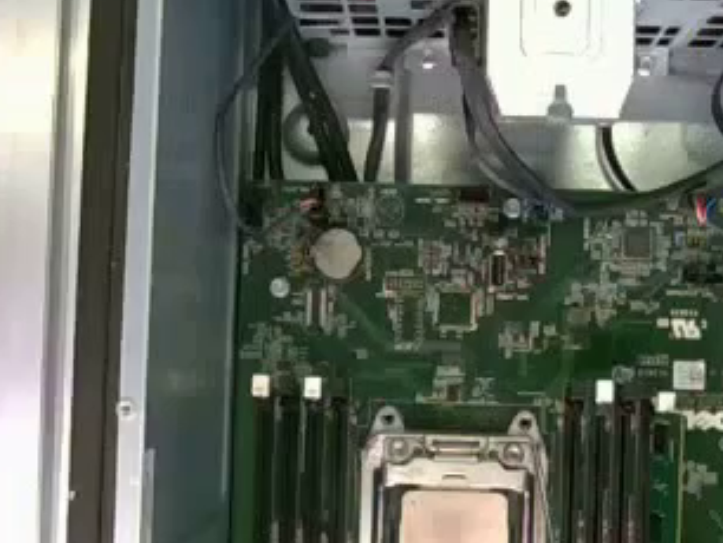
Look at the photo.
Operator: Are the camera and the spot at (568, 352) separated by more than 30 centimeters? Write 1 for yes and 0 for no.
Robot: 1
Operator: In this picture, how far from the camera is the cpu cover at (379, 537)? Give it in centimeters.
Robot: 37.2 centimeters or so.
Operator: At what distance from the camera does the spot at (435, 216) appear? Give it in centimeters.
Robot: Approximately 38.8 centimeters.
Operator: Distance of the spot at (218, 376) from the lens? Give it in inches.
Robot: Around 13.7 inches.
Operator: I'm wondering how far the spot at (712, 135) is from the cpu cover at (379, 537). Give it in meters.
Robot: Close to 0.216 meters.
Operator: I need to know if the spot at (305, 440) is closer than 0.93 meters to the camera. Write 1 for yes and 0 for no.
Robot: 1
